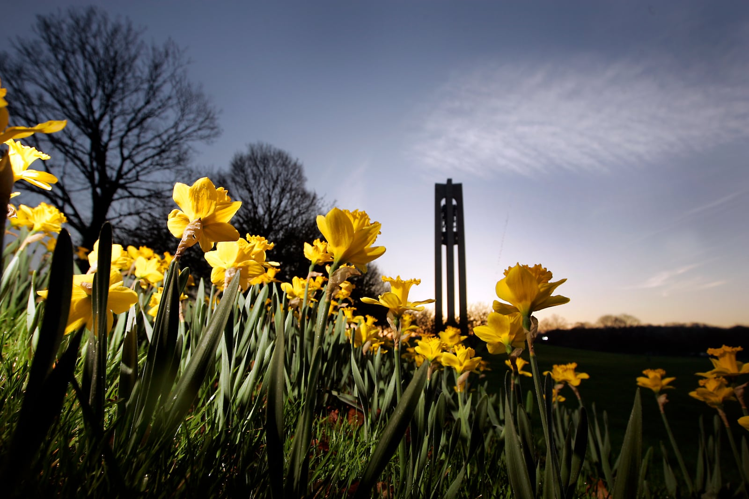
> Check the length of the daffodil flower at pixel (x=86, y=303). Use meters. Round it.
0.09 meters
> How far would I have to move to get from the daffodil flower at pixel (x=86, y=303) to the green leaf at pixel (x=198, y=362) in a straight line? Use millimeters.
124 millimeters
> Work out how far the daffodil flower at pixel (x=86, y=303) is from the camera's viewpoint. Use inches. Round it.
16 inches
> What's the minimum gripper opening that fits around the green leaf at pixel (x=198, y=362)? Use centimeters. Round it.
2 centimeters
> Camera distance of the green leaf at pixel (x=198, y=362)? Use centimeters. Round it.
40 centimeters
